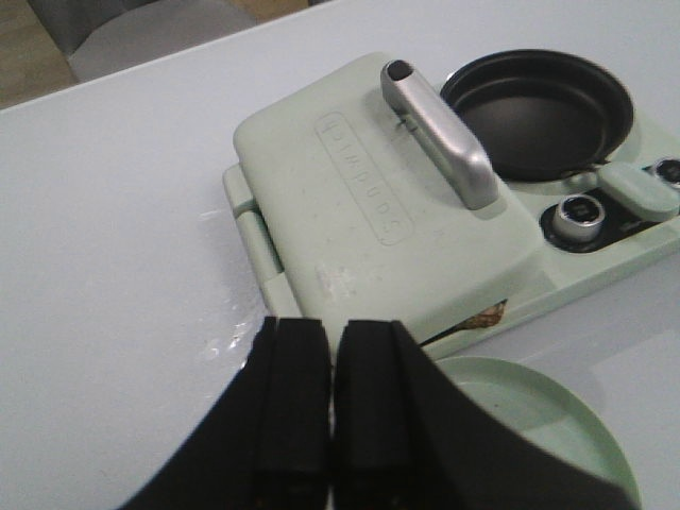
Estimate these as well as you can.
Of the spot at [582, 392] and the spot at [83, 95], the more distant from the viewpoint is the spot at [83, 95].
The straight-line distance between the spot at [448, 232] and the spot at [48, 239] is 43 cm.
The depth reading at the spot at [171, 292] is 49 cm.
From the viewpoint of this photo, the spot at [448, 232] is 35 cm away.
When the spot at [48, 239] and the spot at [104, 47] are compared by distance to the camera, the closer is the spot at [48, 239].
